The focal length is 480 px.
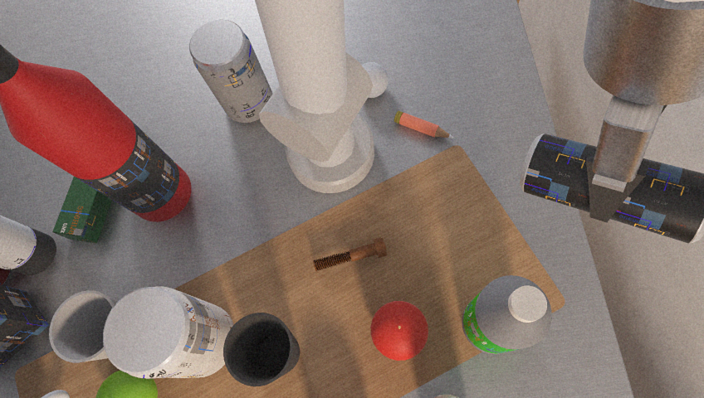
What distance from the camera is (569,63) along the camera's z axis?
32.20 inches

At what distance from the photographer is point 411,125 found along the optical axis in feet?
2.205

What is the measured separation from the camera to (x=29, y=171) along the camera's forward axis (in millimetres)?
716

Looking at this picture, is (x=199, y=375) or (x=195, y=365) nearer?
(x=195, y=365)

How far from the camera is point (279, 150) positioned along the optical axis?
0.691 m

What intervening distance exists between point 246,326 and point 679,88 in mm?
449

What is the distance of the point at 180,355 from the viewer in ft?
1.538

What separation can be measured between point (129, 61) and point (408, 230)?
0.520m

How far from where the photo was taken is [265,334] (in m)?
0.584

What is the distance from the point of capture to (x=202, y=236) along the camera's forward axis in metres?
0.656

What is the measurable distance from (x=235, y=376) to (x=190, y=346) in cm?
5.8

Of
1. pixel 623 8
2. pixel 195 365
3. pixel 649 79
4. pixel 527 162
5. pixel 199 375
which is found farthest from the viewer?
pixel 199 375

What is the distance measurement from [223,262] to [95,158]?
215 millimetres

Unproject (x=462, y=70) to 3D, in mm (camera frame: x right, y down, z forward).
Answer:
(163, -189, 710)

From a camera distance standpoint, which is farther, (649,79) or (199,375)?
(199,375)

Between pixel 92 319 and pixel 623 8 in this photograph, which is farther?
pixel 92 319

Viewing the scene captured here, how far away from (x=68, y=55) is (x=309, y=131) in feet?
1.744

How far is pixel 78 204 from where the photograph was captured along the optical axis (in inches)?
25.53

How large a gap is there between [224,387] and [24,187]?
0.426 meters

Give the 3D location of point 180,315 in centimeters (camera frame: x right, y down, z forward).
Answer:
(-16.6, 11.3, 46.6)

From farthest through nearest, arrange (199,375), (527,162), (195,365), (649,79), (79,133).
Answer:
(199,375), (195,365), (79,133), (527,162), (649,79)

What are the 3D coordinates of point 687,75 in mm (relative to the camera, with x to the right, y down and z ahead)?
(156, -57, 224)

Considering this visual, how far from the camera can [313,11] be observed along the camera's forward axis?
0.356 meters
